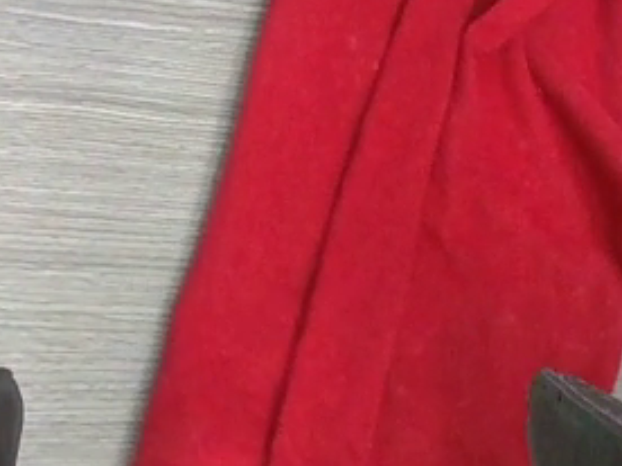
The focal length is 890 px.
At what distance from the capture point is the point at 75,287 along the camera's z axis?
1.098ft

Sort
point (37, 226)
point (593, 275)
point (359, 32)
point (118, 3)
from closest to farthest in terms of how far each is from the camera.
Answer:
1. point (37, 226)
2. point (118, 3)
3. point (359, 32)
4. point (593, 275)

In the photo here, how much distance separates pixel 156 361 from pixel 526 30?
0.227 metres

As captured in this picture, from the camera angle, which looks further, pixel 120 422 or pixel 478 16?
pixel 478 16

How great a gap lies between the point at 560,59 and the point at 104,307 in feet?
0.799

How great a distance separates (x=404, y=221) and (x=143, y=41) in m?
0.132

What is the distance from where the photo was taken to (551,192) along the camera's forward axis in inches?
16.42

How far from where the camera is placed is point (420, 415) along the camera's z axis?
0.375 m

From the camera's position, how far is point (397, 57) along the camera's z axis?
39.3cm

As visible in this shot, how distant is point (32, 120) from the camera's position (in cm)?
33.7

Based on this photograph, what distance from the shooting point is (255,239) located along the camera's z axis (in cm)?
35.9

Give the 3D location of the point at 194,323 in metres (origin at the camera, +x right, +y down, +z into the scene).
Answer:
(-0.046, 0.036, 0.345)

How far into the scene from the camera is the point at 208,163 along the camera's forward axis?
0.362 metres

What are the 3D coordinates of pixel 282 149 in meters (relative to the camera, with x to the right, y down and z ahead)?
(-0.012, -0.034, 0.369)

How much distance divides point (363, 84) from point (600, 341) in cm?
16.4

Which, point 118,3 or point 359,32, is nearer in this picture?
point 118,3

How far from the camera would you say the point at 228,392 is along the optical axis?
0.345 metres

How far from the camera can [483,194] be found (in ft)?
1.319

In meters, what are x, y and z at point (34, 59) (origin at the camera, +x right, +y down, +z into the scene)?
(-0.106, -0.066, 0.341)

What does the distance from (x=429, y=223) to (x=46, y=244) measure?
0.162m

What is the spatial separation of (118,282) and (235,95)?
92 mm

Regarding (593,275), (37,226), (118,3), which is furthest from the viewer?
(593,275)

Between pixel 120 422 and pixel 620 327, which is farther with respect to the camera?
pixel 620 327
